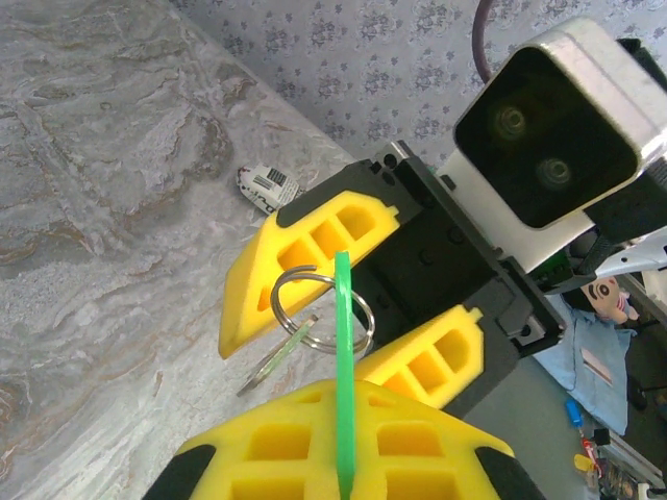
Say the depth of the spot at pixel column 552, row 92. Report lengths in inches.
about 3.9 inches
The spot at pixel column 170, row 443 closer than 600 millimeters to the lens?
yes
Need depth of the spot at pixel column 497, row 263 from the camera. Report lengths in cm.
about 14.8 centimeters
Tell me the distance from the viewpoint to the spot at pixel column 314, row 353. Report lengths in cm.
about 49.5 centimeters
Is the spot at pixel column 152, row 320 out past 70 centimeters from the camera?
no
